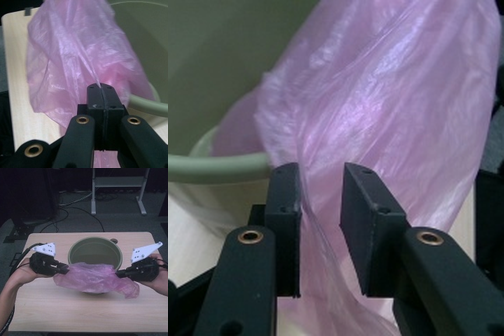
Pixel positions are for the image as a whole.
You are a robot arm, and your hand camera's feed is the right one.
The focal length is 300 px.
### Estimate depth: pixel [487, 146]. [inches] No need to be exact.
50 inches

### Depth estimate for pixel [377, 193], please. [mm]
88 millimeters

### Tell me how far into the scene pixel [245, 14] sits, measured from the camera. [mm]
268 millimeters

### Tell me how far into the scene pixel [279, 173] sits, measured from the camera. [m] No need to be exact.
0.10 meters

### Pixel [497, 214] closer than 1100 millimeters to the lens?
Yep

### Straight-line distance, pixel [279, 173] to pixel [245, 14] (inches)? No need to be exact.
9 inches

